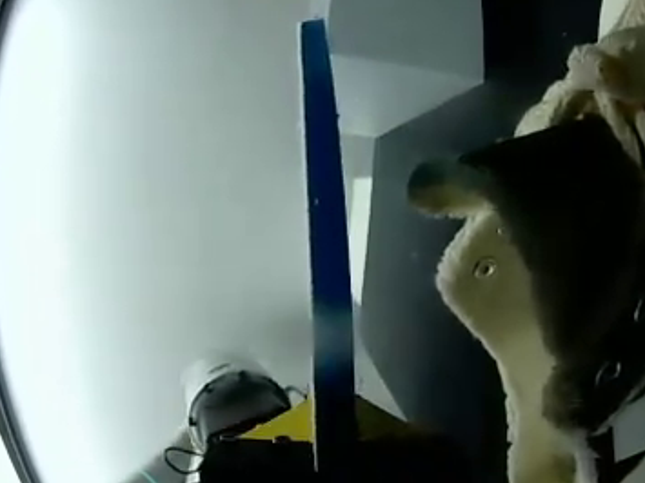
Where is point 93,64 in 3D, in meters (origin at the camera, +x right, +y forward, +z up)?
(-0.989, 1.315, 0.776)

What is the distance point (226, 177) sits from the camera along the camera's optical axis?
1472 millimetres

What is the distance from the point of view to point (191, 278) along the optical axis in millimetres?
1516

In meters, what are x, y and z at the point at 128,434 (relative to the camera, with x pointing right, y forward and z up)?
(-0.953, 1.511, -0.914)

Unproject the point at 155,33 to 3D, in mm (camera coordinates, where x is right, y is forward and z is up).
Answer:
(-704, 1332, 879)

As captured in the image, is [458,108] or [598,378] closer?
[598,378]

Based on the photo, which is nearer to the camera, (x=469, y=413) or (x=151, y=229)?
(x=469, y=413)

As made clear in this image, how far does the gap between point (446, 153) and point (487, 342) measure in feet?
0.90

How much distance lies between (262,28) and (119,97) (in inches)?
25.68

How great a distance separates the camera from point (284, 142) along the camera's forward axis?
4.849ft

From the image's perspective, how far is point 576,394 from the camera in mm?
71

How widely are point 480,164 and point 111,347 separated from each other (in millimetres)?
1802

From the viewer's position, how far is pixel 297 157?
4.900 ft

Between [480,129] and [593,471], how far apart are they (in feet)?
0.93

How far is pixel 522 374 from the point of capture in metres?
0.14

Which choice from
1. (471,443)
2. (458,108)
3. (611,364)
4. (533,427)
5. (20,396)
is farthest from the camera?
(20,396)

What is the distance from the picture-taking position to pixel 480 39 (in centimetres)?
28.9

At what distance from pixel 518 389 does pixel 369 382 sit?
5.713 feet

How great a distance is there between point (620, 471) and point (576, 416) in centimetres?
6.4

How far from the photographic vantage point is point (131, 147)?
1402 millimetres

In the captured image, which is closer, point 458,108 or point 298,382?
point 458,108

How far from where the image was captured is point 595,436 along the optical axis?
0.08 metres

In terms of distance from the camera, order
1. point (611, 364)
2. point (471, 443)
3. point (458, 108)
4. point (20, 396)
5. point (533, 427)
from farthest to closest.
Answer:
1. point (20, 396)
2. point (458, 108)
3. point (471, 443)
4. point (533, 427)
5. point (611, 364)
